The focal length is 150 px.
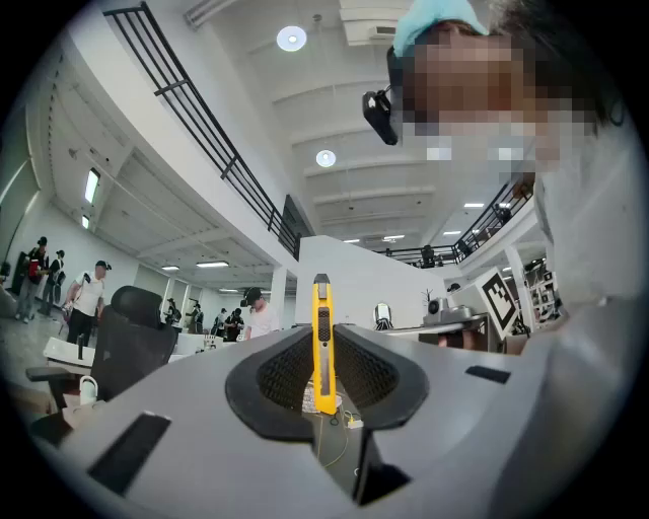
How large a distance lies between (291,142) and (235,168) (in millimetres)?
2475

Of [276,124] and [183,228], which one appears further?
[276,124]

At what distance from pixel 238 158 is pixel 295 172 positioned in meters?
2.639

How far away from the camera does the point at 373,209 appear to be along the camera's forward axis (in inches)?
242.24

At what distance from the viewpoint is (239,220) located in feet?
7.041

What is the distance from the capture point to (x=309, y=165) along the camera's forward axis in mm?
4579

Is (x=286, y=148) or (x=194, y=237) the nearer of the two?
(x=194, y=237)

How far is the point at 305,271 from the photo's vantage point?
14.097 ft

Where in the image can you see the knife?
(322, 345)

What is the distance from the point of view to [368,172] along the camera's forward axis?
4771 millimetres

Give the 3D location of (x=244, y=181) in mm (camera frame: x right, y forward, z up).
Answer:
(-1482, 2557, 1403)

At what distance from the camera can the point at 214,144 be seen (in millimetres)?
1694

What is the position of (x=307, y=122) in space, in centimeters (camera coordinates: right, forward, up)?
(-41.0, 333.0, 360.0)

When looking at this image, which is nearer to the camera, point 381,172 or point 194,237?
point 194,237

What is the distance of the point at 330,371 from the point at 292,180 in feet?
16.464

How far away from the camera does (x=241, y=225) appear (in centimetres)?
218.6

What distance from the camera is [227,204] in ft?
6.216

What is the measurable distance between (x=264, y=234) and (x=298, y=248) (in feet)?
6.735
